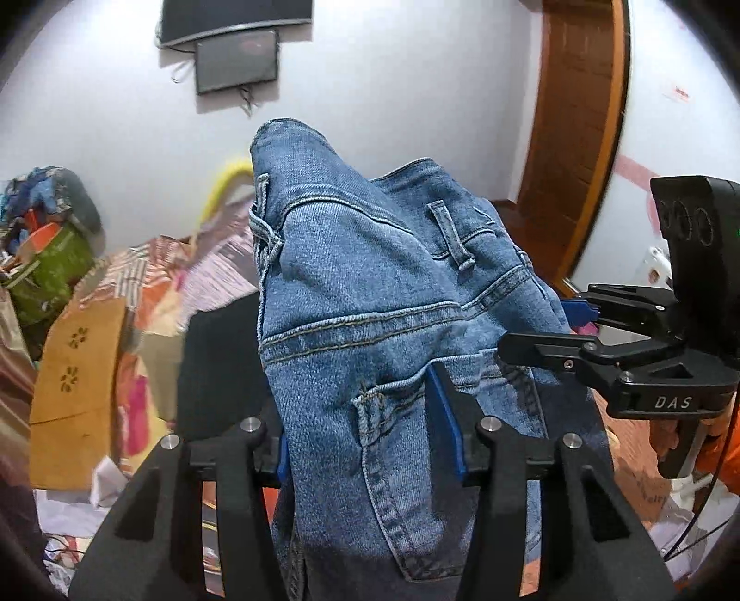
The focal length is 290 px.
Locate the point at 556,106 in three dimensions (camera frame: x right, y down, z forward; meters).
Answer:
(1.367, -1.412, 1.369)

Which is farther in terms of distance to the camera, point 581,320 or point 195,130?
point 195,130

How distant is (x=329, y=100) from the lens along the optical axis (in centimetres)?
121.3

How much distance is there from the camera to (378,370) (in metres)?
0.109

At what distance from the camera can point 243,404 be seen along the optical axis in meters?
0.311

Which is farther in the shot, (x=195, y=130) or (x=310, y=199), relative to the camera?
(x=195, y=130)

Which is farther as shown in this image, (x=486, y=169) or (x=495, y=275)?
(x=486, y=169)

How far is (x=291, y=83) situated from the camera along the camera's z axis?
1.075 metres

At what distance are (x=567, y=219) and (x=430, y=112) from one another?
124.8 cm

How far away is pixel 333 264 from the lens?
0.111 meters

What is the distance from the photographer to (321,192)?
0.407ft

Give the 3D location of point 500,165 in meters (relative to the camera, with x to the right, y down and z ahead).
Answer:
(1.072, -1.088, 1.960)

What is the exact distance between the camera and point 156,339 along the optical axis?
0.378m

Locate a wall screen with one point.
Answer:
[236, 60]

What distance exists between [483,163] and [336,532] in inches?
90.75

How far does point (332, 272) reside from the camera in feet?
0.358

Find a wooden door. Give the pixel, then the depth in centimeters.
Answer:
(578,138), 133.6 centimeters

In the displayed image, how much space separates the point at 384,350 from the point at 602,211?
1493 millimetres

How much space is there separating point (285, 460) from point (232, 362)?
0.324 metres
